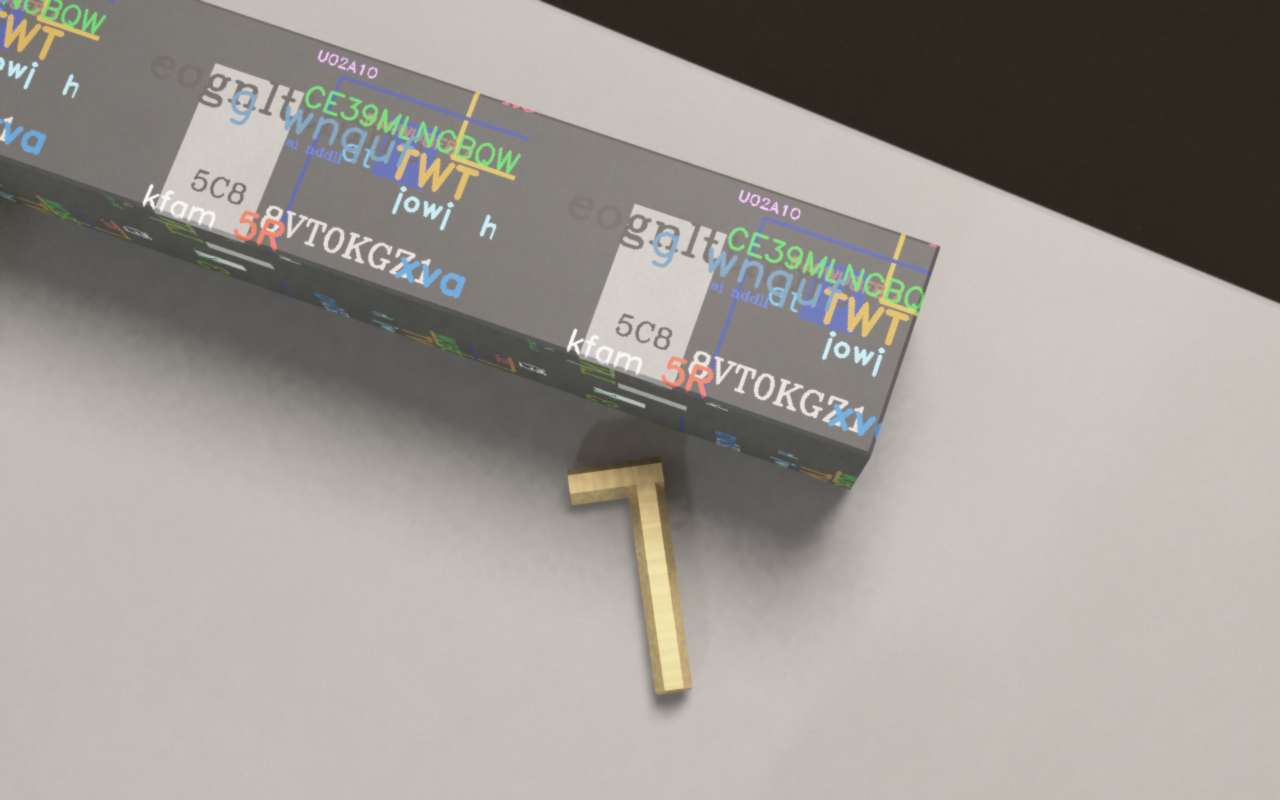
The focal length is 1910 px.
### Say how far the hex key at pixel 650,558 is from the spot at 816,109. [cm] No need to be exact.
85

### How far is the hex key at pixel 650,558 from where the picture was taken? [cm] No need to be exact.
38

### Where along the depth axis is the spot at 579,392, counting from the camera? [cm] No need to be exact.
39

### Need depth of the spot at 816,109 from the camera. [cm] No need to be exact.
120

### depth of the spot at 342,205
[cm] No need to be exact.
37

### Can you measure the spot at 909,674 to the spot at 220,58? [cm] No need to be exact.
18

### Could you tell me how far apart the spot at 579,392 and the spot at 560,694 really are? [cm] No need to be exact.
6

